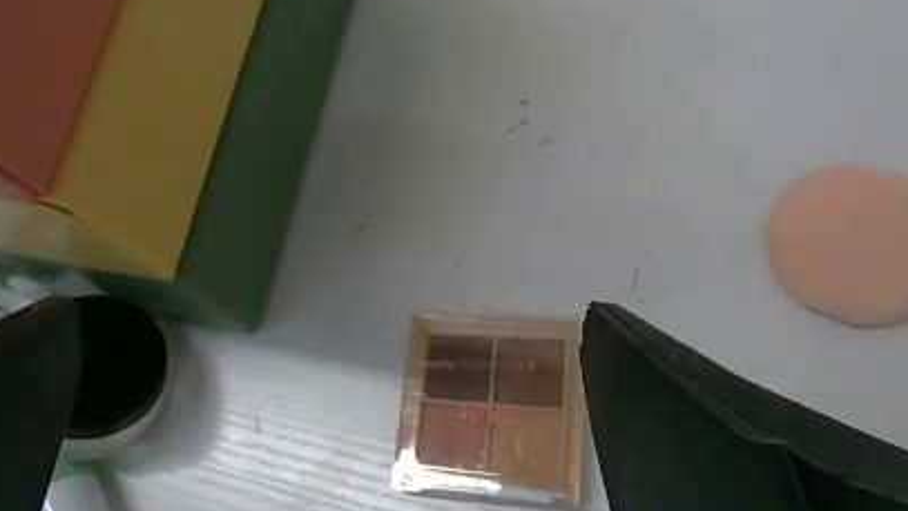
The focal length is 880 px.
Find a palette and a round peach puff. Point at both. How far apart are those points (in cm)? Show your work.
Palette: pixel (494, 409), depth ~ 32.3 cm
Round peach puff: pixel (860, 244), depth ~ 31.1 cm
Difference across the image ~ 14.3 cm
Depth difference = 32.3 - 31.1 = 1.2 cm
Straight-line distance = sqrt(difference across the image**2 + depth difference**2) = sqrt(14.3**2 + 1.2**2) = 14.4 cm
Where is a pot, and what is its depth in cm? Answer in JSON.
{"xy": [110, 371], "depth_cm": 35.1}
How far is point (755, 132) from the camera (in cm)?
34.0
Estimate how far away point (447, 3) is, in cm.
41.1
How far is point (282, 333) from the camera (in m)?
0.37
